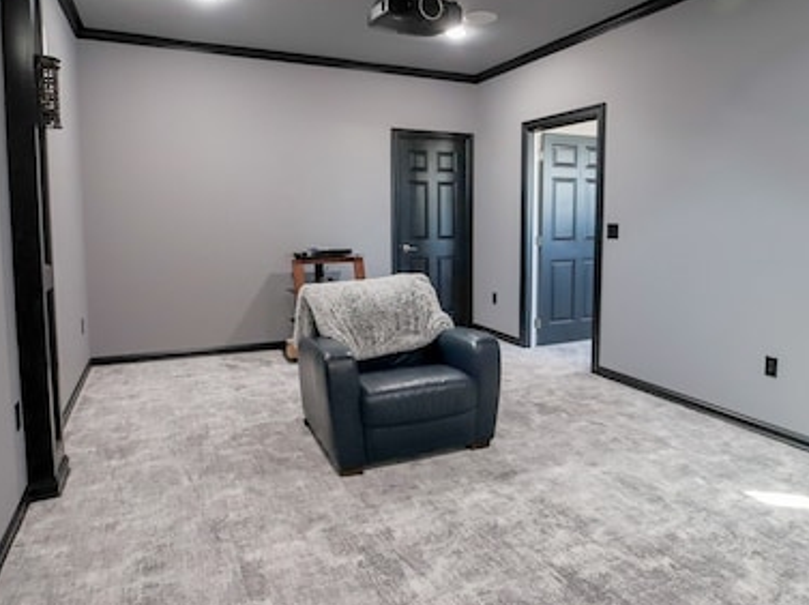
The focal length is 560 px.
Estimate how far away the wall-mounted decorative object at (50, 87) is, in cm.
247.7
